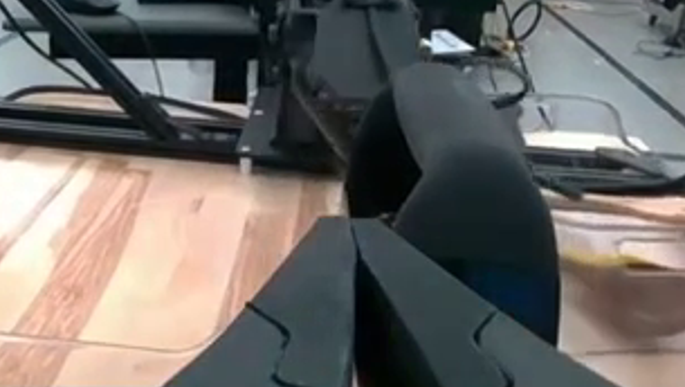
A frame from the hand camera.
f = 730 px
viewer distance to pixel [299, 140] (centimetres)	74.7
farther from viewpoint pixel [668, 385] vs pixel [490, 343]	pixel [668, 385]
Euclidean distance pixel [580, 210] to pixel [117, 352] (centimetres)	35.0
